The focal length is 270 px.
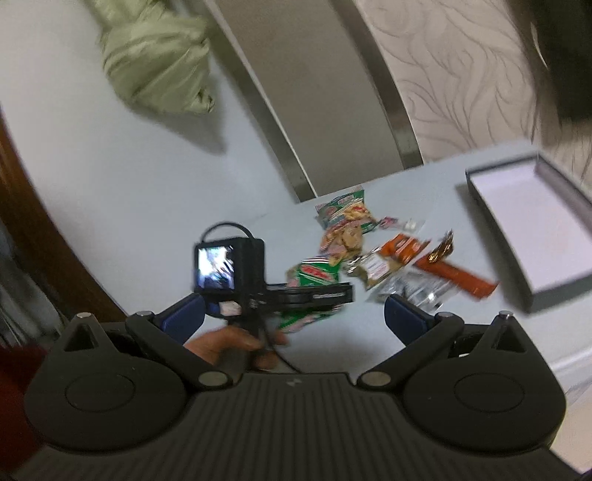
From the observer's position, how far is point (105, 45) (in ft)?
1.37

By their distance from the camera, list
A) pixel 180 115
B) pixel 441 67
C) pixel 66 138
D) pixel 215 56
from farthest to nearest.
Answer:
pixel 180 115 > pixel 215 56 > pixel 441 67 > pixel 66 138

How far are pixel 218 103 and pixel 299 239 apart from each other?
50.5 cm

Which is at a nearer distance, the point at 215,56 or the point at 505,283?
the point at 505,283

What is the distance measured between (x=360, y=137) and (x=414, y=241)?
40.0cm

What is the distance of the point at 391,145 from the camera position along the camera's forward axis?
26.18 inches

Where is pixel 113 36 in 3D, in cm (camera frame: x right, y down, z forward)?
(-41.6, -45.2, 40.5)

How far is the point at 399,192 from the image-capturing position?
0.52 metres

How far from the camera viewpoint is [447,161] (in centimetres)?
54.3

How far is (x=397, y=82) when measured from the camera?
1.820 ft

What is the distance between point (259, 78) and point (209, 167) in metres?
0.30

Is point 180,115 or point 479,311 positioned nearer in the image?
point 479,311

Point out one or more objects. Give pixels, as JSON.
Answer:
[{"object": "open grey box", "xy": [533, 229]}]

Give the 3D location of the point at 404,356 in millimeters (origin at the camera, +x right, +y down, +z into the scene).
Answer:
(29, 33, 64)

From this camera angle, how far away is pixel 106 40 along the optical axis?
41.3 cm

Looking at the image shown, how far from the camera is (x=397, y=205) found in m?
0.49

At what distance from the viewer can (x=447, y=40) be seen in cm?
48.9

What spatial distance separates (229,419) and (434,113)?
78.2 cm
